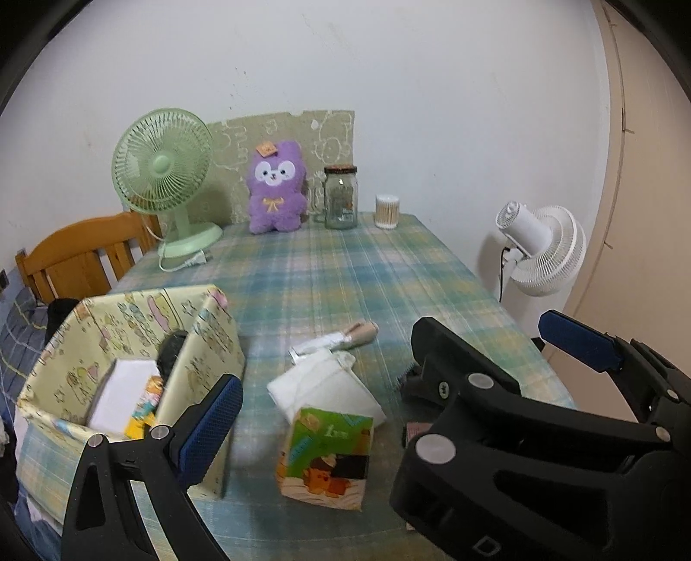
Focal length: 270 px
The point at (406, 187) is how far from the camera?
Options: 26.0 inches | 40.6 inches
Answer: 26.0 inches
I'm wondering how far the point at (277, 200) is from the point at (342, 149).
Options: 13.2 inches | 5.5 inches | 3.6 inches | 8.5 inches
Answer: 8.5 inches
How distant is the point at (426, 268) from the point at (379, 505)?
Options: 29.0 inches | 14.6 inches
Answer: 14.6 inches
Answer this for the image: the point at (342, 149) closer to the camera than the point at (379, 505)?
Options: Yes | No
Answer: No
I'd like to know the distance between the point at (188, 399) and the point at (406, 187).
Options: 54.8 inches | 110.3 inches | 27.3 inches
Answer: 27.3 inches
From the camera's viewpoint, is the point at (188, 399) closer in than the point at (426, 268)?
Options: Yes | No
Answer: Yes
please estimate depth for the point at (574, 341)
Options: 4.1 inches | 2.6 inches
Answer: 4.1 inches
